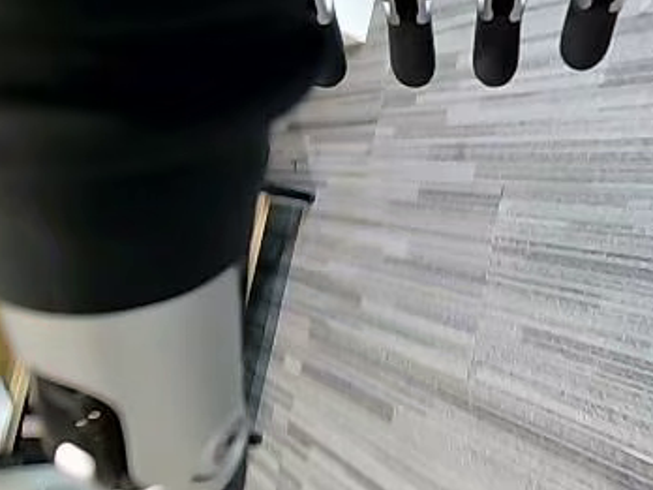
<question>The surface at (x=389, y=451) — depth? Reply in plain English.</question>
<answer>The surface at (x=389, y=451) lies at roughly 94.6 centimeters from the camera.</answer>
<question>Report the depth value at the surface at (x=505, y=383). Reply in plain English.</question>
<answer>The range from the camera to the surface at (x=505, y=383) is 77.8 centimeters.</answer>
<question>Compare the surface at (x=458, y=436) with the surface at (x=278, y=376): which one is closer to the camera? Reply in plain English.</question>
<answer>Between the surface at (x=458, y=436) and the surface at (x=278, y=376), the one more in the foreground is the surface at (x=458, y=436).</answer>
<question>Give me the range from the camera to the surface at (x=481, y=312). Reply in plain English.</question>
<answer>Seen from the camera, the surface at (x=481, y=312) lies at a depth of 83.1 centimeters.</answer>
<question>Which is the far one, the surface at (x=151, y=25) or the surface at (x=552, y=357)? Reply in plain English.</question>
<answer>Measured from the camera, the farther of the surface at (x=151, y=25) and the surface at (x=552, y=357) is the surface at (x=552, y=357).</answer>
